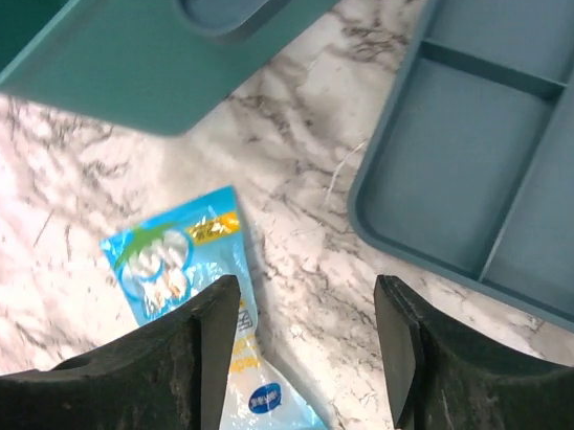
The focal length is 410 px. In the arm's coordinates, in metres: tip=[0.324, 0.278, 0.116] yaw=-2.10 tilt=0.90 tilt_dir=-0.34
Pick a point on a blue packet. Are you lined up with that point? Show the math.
Blue packet: at (182, 266)
Going straight down, the gripper lands at: (348, 261)
Offset right in the image: about -0.098 m
Offset up in the image: about -0.003 m
Image right, in the arm's axes = (cos(yaw), sin(yaw)) = (cos(-2.10), sin(-2.10)) = (-0.505, -0.863)
Image up, in the arm's axes = (-sin(yaw), cos(yaw)) = (0.863, -0.505)
Move = offset right * image right + offset up * image up = -0.098 * (-0.505, -0.863) + (-0.003) * (0.863, -0.505) = (0.047, 0.086) m
Target = tip + move = (0.324, 0.278) + (0.047, 0.086) = (0.371, 0.364) m
Distance to move = sqrt(0.047^2 + 0.086^2) = 0.098 m
Lined up (within 0.02 m)? 0.098 >= 0.02, so no
